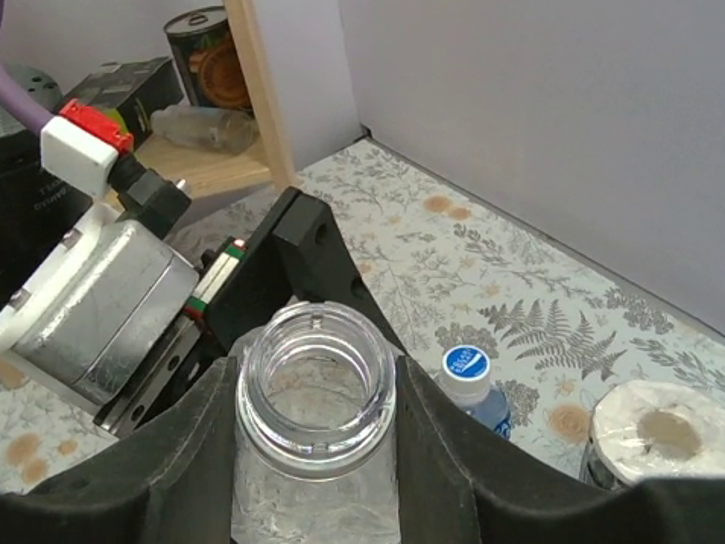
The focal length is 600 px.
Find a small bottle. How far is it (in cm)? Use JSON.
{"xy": [222, 129], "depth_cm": 58.6}
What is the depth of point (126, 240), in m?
0.143
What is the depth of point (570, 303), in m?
0.666
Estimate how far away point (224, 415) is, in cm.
10.9
